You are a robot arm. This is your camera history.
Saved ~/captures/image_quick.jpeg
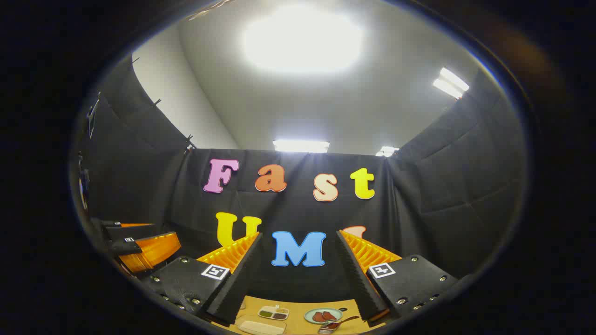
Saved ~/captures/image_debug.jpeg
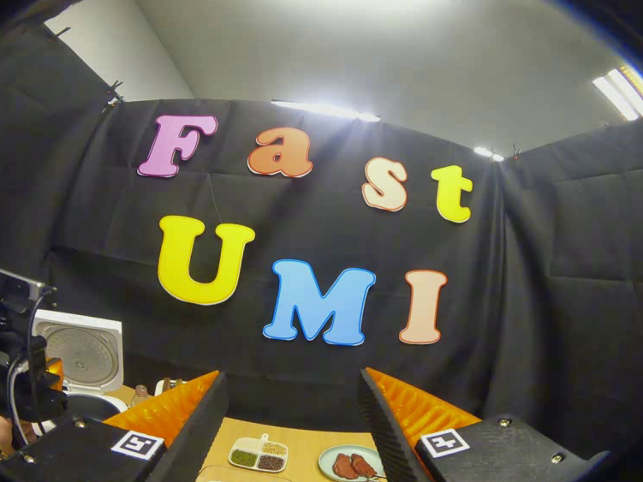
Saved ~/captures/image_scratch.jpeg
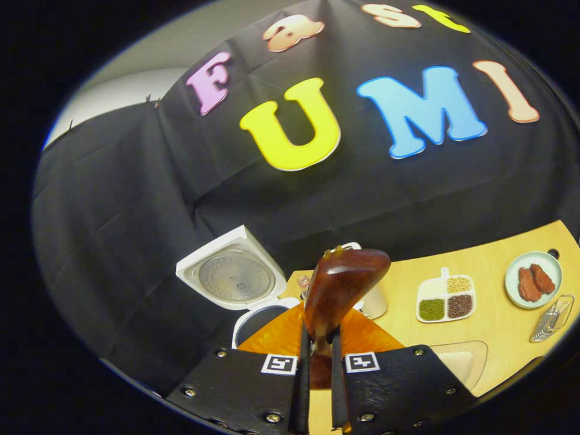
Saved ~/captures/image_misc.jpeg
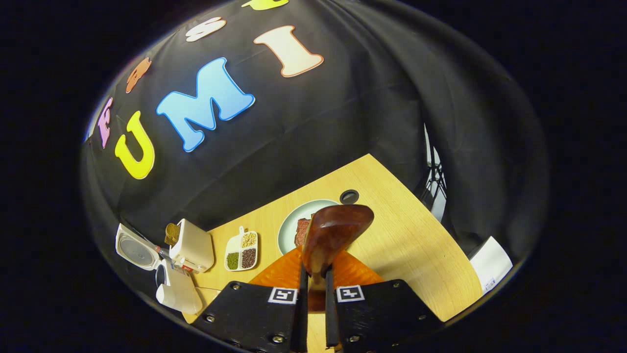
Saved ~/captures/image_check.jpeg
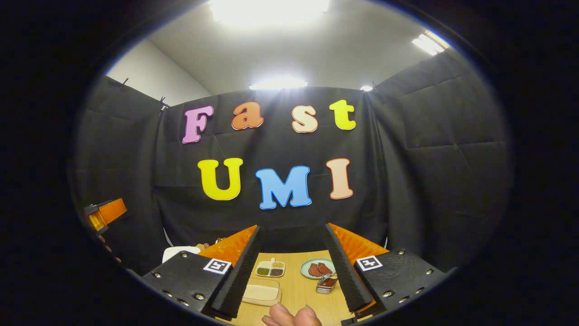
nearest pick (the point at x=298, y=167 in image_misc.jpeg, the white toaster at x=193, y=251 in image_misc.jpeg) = white toaster at x=193, y=251 in image_misc.jpeg
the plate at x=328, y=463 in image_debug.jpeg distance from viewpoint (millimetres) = 505
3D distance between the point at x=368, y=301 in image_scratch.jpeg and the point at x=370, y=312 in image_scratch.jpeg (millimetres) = 51
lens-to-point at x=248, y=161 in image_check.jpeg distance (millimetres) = 863
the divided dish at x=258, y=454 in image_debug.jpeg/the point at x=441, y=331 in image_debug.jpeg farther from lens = point at x=441, y=331 in image_debug.jpeg
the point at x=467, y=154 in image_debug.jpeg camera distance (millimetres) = 1107
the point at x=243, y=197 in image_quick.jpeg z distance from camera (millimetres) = 950
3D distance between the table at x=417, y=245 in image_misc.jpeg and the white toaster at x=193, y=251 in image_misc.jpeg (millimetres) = 632
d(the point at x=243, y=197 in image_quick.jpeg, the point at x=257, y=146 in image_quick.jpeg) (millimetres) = 2804
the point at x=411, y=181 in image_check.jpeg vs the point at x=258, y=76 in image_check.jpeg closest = point at x=411, y=181 in image_check.jpeg
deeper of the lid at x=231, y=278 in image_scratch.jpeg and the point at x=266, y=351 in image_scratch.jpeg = lid at x=231, y=278 in image_scratch.jpeg
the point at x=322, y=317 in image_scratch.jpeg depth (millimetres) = 80
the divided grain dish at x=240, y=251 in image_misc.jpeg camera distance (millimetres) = 404
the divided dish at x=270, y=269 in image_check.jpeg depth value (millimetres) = 588
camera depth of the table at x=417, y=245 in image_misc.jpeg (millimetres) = 245
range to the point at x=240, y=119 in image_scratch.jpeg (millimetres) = 572
